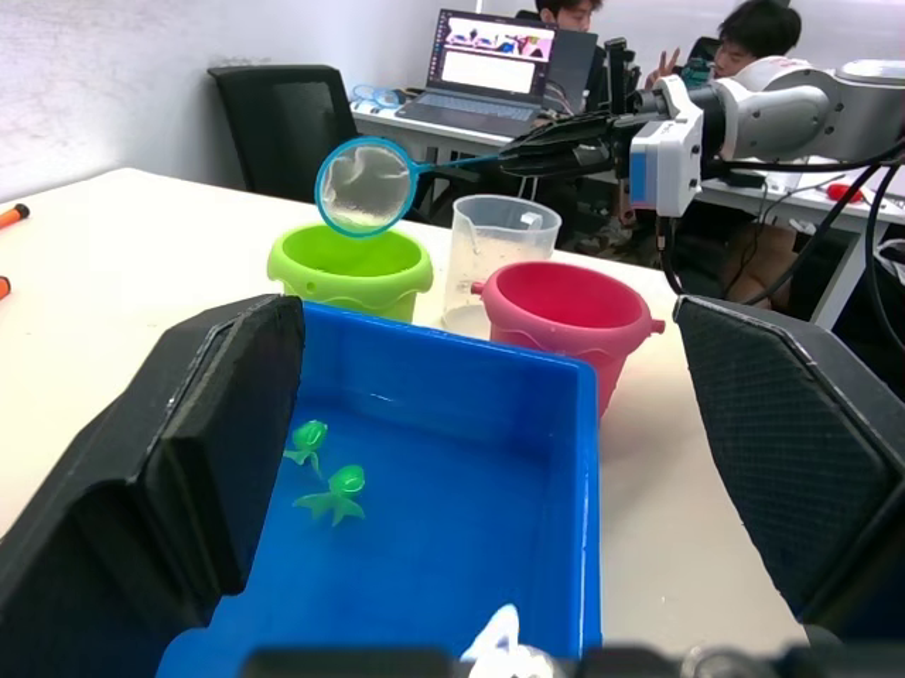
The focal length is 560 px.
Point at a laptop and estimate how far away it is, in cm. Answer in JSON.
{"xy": [495, 55], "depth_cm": 142.2}
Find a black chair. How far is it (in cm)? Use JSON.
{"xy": [290, 122], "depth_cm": 105.8}
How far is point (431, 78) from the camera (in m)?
1.473
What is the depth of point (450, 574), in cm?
25.7
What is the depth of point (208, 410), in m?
0.061
